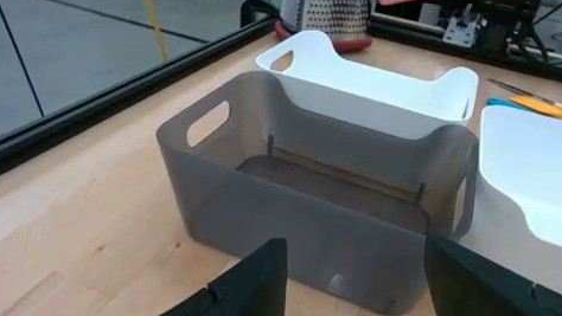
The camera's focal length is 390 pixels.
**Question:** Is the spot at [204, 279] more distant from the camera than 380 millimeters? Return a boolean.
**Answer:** false

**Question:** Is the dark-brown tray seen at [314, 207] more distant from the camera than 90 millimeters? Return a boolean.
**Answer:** true

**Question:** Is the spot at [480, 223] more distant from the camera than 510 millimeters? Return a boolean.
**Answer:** false

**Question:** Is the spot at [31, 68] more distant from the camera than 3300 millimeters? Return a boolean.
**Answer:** false

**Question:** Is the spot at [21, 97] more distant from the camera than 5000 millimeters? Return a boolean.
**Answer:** false

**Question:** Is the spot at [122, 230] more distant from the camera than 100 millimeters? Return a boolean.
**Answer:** true

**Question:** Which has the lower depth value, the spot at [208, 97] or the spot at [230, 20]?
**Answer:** the spot at [208, 97]

